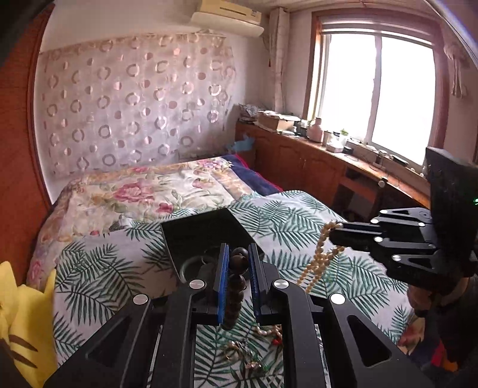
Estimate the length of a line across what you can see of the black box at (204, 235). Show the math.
Physical span ≈ 13.4 cm
Edge pixels: (168, 255), (235, 219)
Apparent span = sqrt((235 - 168)^2 + (255 - 219)^2) = 76 px
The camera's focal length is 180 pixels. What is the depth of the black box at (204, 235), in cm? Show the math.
Distance from the camera = focal length * physical span / apparent span = 180 * 13.4 / 76 = 31.7 cm
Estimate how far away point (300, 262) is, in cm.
31.7
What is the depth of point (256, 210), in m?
0.450
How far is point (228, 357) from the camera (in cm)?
16.8
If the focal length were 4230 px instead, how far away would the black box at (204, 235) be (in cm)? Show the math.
Distance from the camera = focal length * physical span / apparent span = 4230 * 13.4 / 76 = 745.8 cm
